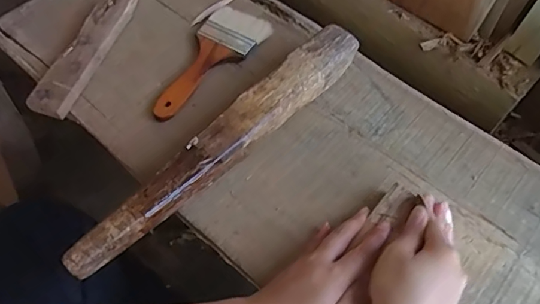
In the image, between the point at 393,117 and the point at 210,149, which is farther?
the point at 393,117

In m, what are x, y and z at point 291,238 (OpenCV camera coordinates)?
(0.021, 0.087, 0.455)

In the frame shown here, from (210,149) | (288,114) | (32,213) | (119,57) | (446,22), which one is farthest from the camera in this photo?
(446,22)

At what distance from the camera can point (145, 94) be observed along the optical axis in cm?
52.5

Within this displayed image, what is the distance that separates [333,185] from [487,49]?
1.296ft

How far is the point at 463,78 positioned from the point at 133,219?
1.768ft

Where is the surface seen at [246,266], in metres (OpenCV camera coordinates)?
(-0.023, 0.112, 0.441)

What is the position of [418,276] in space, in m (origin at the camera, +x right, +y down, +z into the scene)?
(0.117, 0.098, 0.355)

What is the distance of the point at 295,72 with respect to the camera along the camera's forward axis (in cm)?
49.0

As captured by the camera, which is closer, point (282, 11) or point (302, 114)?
point (302, 114)

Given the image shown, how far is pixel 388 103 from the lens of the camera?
53.5 cm

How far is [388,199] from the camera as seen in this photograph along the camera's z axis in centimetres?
44.7

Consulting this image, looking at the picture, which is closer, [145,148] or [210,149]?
[210,149]

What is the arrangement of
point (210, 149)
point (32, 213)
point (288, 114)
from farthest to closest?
point (32, 213) → point (288, 114) → point (210, 149)

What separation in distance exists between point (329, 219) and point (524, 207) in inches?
8.09

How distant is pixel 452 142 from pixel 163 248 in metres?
0.488

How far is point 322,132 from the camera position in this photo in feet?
1.678

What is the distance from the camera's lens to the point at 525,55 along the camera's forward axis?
2.266ft

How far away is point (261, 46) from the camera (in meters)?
0.563

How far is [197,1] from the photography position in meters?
0.598

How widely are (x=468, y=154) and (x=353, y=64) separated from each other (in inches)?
6.70

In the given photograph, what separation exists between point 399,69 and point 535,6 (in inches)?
8.08

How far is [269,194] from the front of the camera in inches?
18.81
